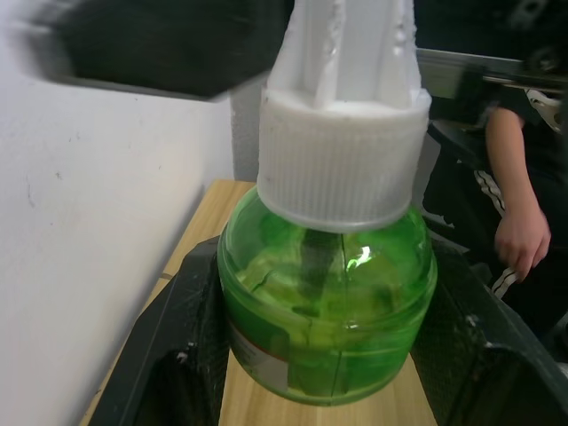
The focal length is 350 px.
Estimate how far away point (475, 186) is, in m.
0.788
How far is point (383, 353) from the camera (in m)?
0.064
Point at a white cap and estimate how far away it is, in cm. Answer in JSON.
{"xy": [326, 123], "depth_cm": 5.2}
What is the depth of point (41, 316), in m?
0.232
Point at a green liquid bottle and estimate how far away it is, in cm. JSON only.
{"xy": [295, 332], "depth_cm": 6.0}
